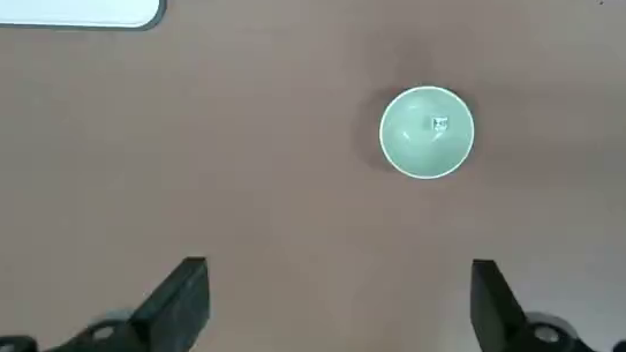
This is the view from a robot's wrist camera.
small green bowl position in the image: 428,133
